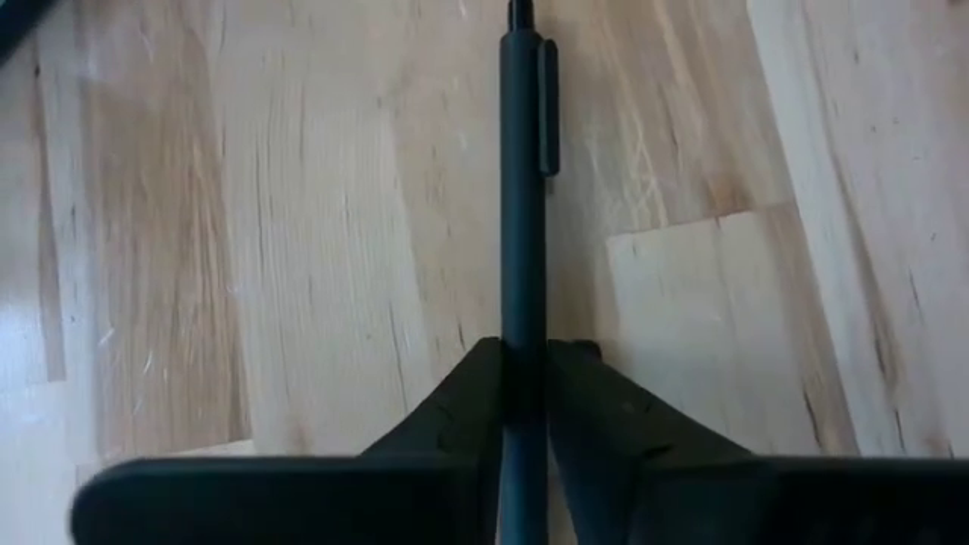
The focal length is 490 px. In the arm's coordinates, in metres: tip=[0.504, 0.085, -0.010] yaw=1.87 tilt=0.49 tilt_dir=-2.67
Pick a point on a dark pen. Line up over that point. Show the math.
Dark pen: pixel (523, 197)
Spot straight below the gripper: (533, 362)
Gap right in the picture ≈ -0.001 m
Gap up in the picture ≈ 0.033 m
Picture right, in the arm's axes = (cos(yaw), sin(yaw)) = (cos(1.87), sin(1.87)) = (-0.295, 0.956)
Picture up, in the arm's axes = (-sin(yaw), cos(yaw)) = (-0.956, -0.295)
Move = gap right × picture right + gap up × picture up = -0.001 × (-0.295, 0.956) + 0.033 × (-0.956, -0.295) = (-0.031, -0.011) m
New position = tip + move = (0.504, 0.085) + (-0.031, -0.011) = (0.473, 0.074) m
Distance to move = √((-0.031)² + (-0.011)²) = 0.033 m
Lined up already (within 0.02 m)? 0.033 ≥ 0.02, so no
